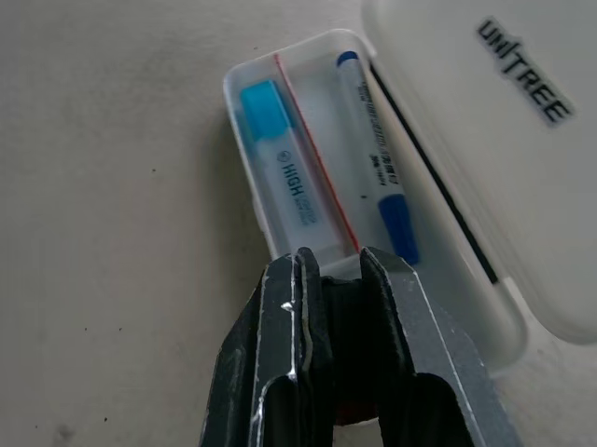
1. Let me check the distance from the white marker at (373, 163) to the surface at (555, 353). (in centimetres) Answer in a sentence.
The distance separating the white marker at (373, 163) and the surface at (555, 353) is roughly 10.9 cm.
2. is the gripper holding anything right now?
i can't tell for sure, since there's something dark with a bit of red between the jaws but it's too shadowed to make out.
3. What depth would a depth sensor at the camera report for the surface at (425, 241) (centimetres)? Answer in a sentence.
The camera is separated from the surface at (425, 241) by 16.2 cm.
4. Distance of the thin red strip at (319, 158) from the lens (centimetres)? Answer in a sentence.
The thin red strip at (319, 158) sits 18.0 cm from the camera.
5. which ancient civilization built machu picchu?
the inca built machu picchu.
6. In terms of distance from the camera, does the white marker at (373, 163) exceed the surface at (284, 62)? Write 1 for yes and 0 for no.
0
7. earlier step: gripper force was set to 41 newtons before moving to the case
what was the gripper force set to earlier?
it was set to 41 newtons.
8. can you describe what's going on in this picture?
a dark gripper is reaching over an open white case sitting on a grey, speckled surface. inside the case there's a white marker with blue ends, a clear container with a light blue cap and a thin red strip between them. the lid is open and has unitree written on it.
